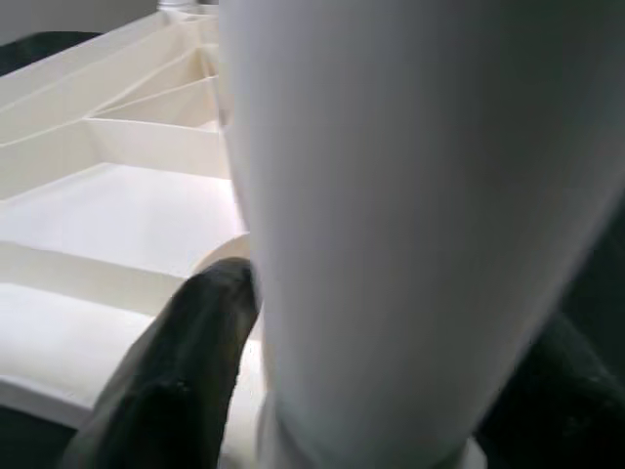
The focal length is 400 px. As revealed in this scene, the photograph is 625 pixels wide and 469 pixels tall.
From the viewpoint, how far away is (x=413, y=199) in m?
0.046

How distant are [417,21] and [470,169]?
0.016m

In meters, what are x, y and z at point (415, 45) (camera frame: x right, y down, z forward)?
(0.010, -0.018, 0.039)

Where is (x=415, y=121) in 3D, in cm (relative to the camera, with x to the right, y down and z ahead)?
(1.1, -1.1, 4.2)

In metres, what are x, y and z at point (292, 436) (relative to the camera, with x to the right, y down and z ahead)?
(-0.003, 0.035, 0.067)

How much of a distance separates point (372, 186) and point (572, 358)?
0.143 ft

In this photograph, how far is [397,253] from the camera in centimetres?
5.0

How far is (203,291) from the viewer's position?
7.3cm

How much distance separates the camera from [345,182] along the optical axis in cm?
4.7

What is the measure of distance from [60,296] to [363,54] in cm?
17.8

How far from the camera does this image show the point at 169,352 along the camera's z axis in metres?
0.061

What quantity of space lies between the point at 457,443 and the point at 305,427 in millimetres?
25

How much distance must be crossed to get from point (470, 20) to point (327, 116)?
0.016 m

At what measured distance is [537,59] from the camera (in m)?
0.039

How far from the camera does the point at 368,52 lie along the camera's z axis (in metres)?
0.041

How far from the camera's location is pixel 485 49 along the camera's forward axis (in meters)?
0.038

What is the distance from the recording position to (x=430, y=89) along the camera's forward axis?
0.040 metres

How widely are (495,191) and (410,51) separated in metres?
0.019
